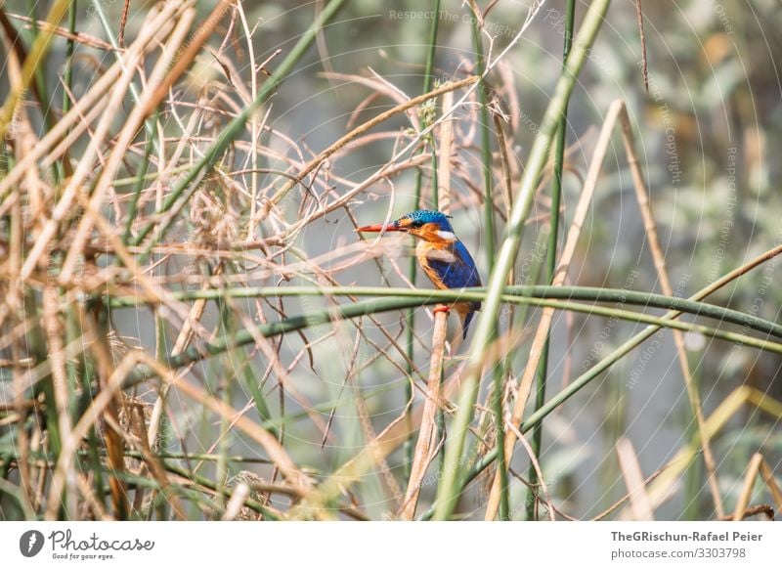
I'd like the distance from the camera to the tall green stalk @ (488,263). Use cm. Digits only.
72.9
